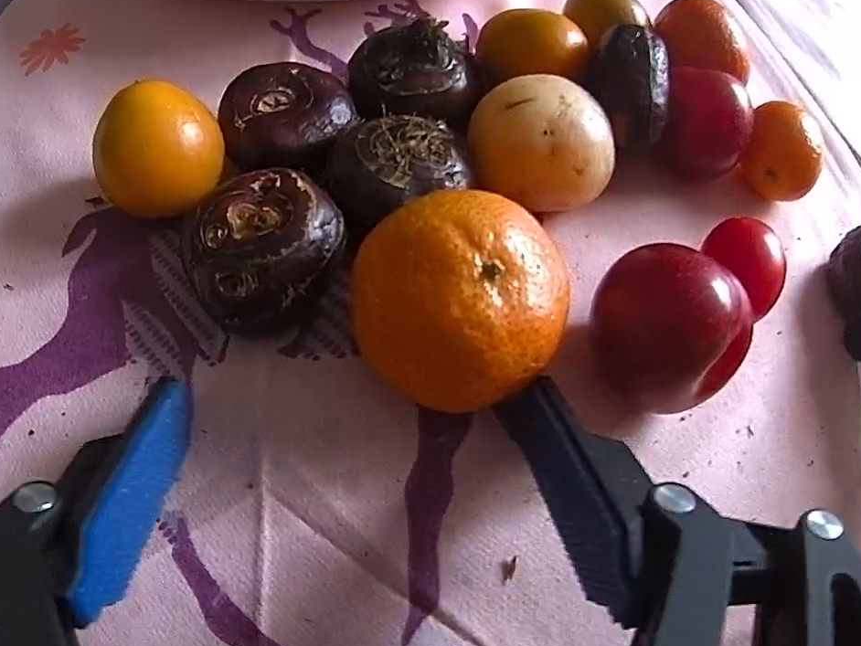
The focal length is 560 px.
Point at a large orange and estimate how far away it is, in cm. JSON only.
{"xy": [460, 283], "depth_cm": 10.1}
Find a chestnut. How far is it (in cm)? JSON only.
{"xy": [261, 242], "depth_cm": 12.7}
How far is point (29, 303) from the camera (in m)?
0.140
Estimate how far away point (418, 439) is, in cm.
12.1
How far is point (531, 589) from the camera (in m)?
0.098
